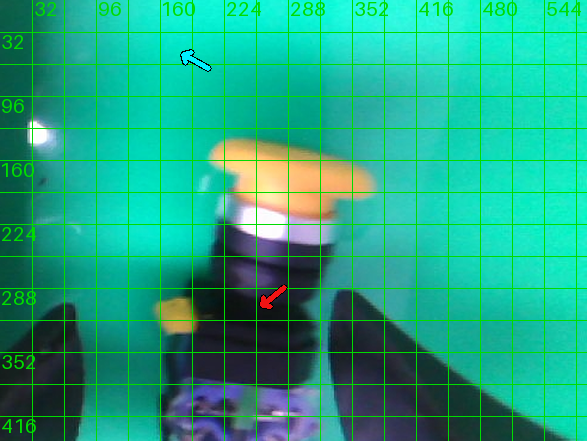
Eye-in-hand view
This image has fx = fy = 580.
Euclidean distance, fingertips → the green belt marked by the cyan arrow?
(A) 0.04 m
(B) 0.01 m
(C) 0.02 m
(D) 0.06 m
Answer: D
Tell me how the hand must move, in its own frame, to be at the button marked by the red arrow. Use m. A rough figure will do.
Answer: right: 0.01 m, up: 0.01 m and forward: 0.00 m
